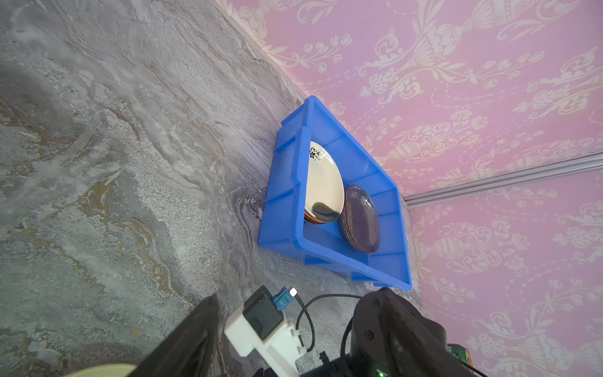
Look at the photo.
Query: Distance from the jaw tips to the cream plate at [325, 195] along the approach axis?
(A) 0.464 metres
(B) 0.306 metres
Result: (B)
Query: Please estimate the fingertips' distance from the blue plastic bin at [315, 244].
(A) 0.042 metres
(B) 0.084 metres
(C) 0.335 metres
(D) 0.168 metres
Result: (D)
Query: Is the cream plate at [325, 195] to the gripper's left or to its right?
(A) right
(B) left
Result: (A)
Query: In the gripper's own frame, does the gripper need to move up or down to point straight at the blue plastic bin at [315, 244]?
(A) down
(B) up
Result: (A)
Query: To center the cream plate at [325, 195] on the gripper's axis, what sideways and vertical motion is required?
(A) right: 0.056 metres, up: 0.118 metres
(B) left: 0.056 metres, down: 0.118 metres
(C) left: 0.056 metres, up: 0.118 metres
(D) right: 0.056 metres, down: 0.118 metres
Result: (D)
